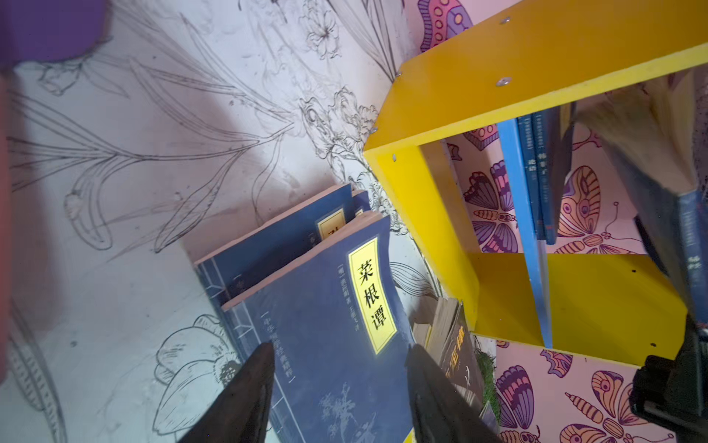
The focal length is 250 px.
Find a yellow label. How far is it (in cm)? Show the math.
Location: (379, 322)
Endpoints: (362, 245), (383, 347)
Span in the image = √((383 − 362)² + (347 − 245)²) = 104 px
True span ≈ 9.1 cm
Distance = focal length × true span / span in the image = 250 × 9.1 / 104 = 21.9 cm
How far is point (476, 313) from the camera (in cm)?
57.5
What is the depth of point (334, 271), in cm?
18.0
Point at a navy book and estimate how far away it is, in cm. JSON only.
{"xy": [524, 125], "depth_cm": 21.8}
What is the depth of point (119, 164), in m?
0.12
